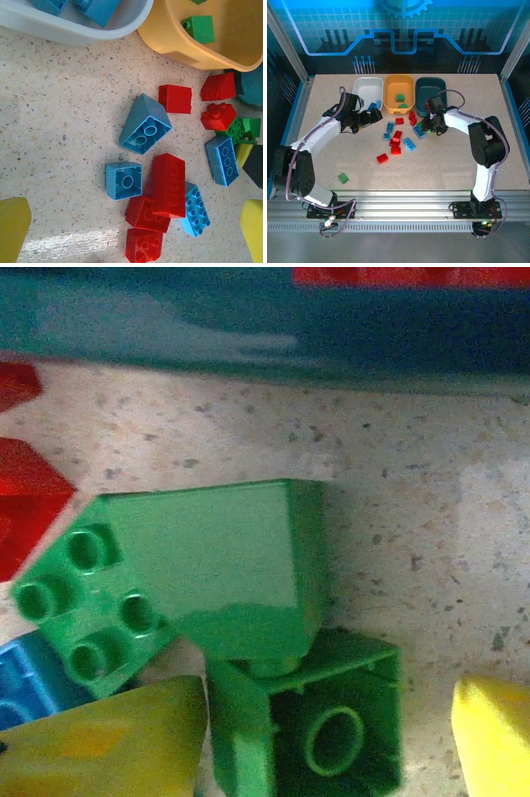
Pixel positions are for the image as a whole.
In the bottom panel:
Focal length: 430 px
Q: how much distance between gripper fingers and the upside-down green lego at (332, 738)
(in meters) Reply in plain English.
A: The separation between the fingertips and the upside-down green lego at (332, 738) measures 0.009 meters.
